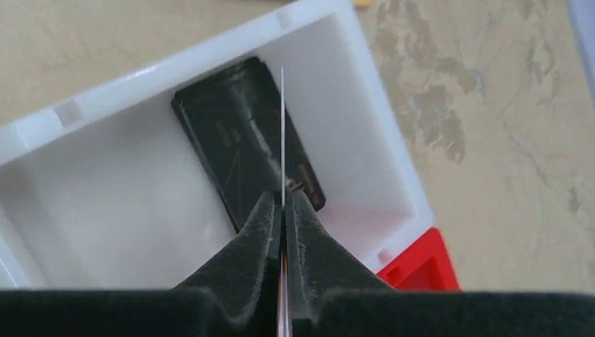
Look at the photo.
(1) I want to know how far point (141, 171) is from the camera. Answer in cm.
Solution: roughly 24.6 cm
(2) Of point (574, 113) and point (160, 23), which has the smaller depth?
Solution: point (160, 23)
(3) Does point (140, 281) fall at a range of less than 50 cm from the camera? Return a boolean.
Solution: true
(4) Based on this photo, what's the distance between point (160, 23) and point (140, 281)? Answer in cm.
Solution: roughly 12.7 cm
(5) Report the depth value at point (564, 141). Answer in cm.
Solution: roughly 43.8 cm
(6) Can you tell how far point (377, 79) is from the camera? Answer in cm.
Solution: roughly 22.2 cm
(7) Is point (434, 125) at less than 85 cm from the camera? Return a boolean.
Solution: true
